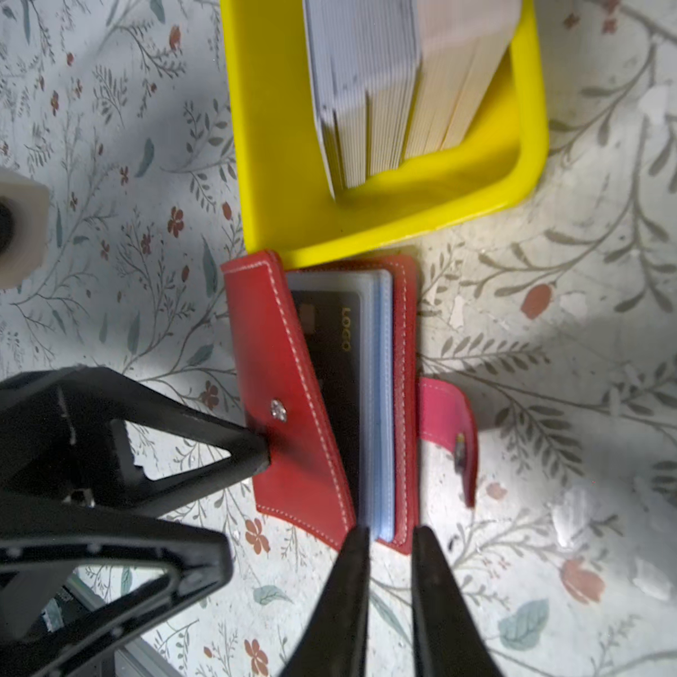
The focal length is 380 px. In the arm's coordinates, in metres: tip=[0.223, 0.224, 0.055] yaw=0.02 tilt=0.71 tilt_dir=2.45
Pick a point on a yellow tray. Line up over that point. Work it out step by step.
Yellow tray: at (396, 229)
Going straight down, the gripper lands at: (457, 482)
Error right in the picture ≈ 0.000 m
Error up in the picture ≈ 0.074 m
Picture right, in the arm's axes = (cos(yaw), sin(yaw)) = (cos(0.02), sin(0.02)) = (1.000, 0.020)
Picture up, in the arm's axes = (-sin(yaw), cos(yaw)) = (-0.020, 1.000)
Move = error right * picture right + error up * picture up = 0.000 * (1.000, 0.020) + 0.074 * (-0.020, 1.000) = (-0.001, 0.074) m
Goal = tip + move = (0.223, 0.224) + (-0.001, 0.074) = (0.222, 0.298) m
Distance to move = sqrt((-0.001)^2 + 0.074^2) = 0.074 m
Lined up to begin with (within 0.02 m)? 0.074 >= 0.02, so no
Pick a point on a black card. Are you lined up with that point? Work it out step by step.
Black card: at (337, 363)
Going straight down, the gripper lands at: (457, 482)
Error right in the picture ≈ -0.043 m
Error up in the picture ≈ 0.038 m
Picture right, in the arm's axes = (cos(yaw), sin(yaw)) = (cos(0.02), sin(0.02)) = (1.000, 0.020)
Picture up, in the arm's axes = (-sin(yaw), cos(yaw)) = (-0.020, 1.000)
Move = error right * picture right + error up * picture up = -0.043 * (1.000, 0.020) + 0.038 * (-0.020, 1.000) = (-0.044, 0.037) m
Goal = tip + move = (0.223, 0.224) + (-0.044, 0.037) = (0.179, 0.261) m
Distance to move = sqrt((-0.044)^2 + 0.037^2) = 0.057 m
Lined up (within 0.02 m)? 0.057 >= 0.02, so no
